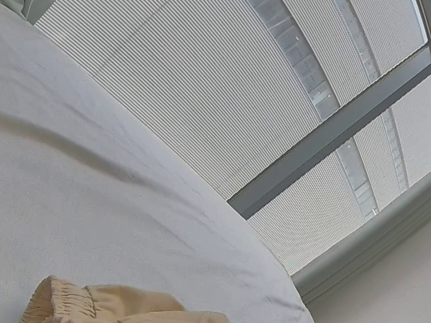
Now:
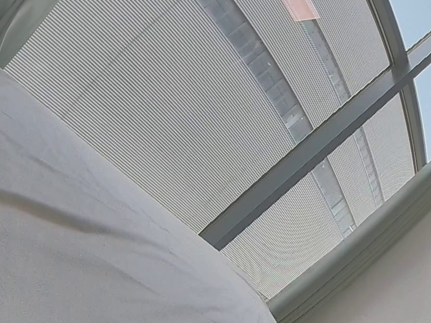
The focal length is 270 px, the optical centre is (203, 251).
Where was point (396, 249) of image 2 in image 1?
[418, 235]
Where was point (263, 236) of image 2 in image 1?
[287, 211]
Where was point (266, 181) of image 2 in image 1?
[293, 155]
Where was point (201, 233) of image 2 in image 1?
[228, 200]
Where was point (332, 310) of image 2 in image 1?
[350, 292]
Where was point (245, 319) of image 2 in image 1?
[273, 287]
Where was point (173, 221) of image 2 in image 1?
[199, 189]
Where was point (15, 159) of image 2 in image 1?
[50, 105]
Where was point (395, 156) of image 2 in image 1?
[423, 140]
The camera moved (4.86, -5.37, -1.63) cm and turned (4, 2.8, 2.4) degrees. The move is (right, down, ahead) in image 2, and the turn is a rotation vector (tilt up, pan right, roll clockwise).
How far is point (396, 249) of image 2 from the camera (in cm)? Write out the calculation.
Match in image 1: (418, 235)
Lens distortion: too large to triangulate
Depth by eye ≈ 185.9 cm
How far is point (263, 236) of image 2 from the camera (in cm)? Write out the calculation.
Match in image 1: (287, 211)
Lens distortion: small
Without the rotation = (287, 211) rotated by (-4, -2.8, -2.4) degrees = (271, 227)
Parallax in y = 227 - 236 = -9 px, too small to triangulate
Depth by eye ≈ 160.8 cm
